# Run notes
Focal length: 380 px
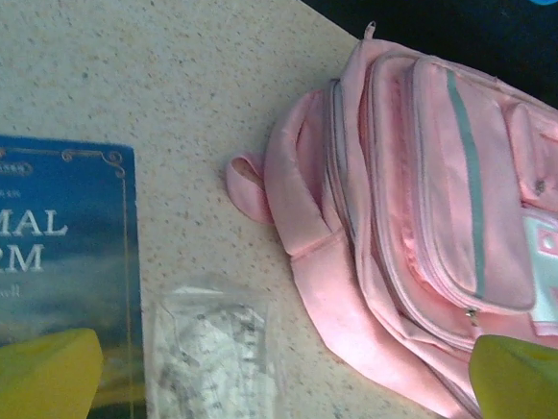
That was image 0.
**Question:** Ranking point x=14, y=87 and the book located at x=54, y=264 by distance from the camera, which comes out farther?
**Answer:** Point x=14, y=87 is further.

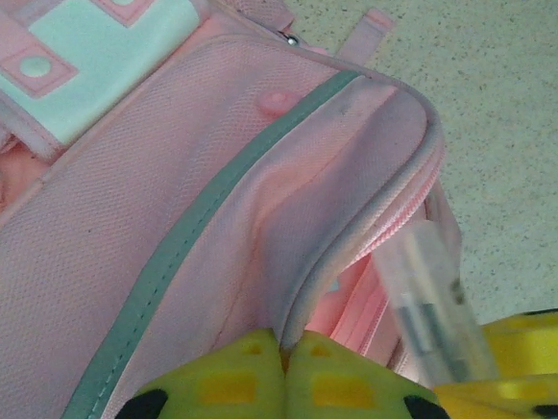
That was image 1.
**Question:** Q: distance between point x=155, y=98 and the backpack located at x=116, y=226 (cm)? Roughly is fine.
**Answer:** Around 6 cm.

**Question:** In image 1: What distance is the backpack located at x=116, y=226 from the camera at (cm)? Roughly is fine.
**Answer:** It's 14 cm away.

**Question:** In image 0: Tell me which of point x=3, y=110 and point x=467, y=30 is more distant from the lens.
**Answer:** Point x=467, y=30, it's more distant.

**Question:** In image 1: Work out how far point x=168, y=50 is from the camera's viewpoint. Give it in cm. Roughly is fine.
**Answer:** That's 18 cm.

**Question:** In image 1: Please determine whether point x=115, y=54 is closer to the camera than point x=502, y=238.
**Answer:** yes

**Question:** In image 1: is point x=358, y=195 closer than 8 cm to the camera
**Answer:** no

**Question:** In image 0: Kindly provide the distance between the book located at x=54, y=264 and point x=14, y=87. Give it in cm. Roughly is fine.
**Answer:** It comes to 12 cm.

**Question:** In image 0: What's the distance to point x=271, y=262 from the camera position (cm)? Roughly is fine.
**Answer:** I'd estimate 27 cm.

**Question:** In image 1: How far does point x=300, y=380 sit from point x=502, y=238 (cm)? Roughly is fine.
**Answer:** Approximately 33 cm.

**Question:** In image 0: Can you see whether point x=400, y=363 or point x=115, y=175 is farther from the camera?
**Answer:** Point x=400, y=363 is deeper.

